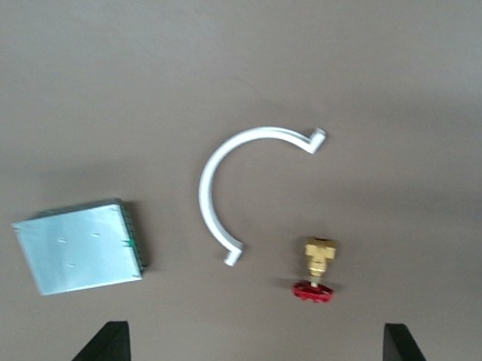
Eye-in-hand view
Operator: Measure the width of the metal box at x=81, y=246 from the image. Roughly is fine.
Robot: About 0.14 metres.
Operator: the depth at the metal box at x=81, y=246? Roughly is fine.
Robot: About 0.51 metres.
